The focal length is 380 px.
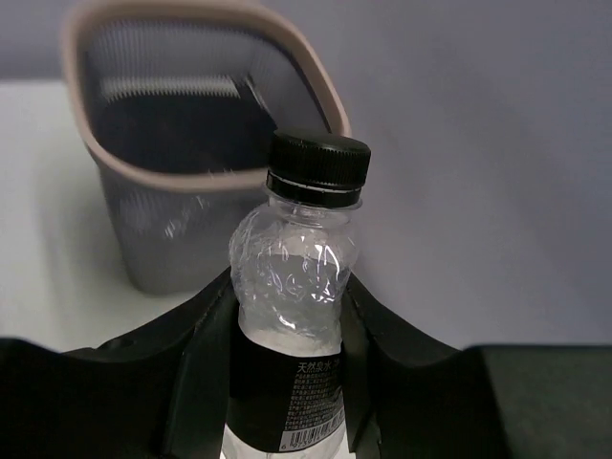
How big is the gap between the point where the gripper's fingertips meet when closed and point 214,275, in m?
0.356

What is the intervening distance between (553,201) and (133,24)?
47.3 cm

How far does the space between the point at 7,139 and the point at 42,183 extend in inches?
4.01

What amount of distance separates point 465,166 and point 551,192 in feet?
0.342

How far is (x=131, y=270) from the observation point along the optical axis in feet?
1.528

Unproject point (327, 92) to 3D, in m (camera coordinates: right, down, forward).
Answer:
(0.024, -0.159, 0.416)

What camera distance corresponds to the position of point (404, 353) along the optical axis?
0.069 m

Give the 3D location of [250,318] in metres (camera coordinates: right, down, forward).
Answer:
(-0.017, 0.025, 0.111)

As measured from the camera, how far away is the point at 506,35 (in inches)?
15.25

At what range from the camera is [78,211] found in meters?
0.568

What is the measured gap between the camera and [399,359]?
64 millimetres

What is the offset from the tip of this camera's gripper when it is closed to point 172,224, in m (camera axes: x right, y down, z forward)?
(-0.113, -0.026, 0.184)

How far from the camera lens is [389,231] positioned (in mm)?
594

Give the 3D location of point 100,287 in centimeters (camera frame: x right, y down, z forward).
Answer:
(-28.9, 7.3, 52.3)

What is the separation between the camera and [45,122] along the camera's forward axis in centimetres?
62.8

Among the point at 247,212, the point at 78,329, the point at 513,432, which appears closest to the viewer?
the point at 513,432

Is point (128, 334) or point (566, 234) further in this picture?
point (566, 234)

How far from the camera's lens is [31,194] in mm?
557

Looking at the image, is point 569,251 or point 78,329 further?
point 78,329

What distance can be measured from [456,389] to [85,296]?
1.866ft

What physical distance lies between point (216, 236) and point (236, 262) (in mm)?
281

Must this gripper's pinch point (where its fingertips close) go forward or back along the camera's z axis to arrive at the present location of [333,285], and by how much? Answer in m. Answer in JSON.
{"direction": "back", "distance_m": 0.040}

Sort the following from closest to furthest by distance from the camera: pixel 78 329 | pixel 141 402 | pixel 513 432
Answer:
pixel 513 432
pixel 141 402
pixel 78 329

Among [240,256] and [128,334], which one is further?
[240,256]

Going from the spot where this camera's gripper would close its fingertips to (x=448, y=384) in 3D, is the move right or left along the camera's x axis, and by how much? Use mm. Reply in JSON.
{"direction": "right", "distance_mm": 24}

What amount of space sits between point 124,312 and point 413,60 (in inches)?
20.48

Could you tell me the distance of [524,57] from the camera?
1.236ft
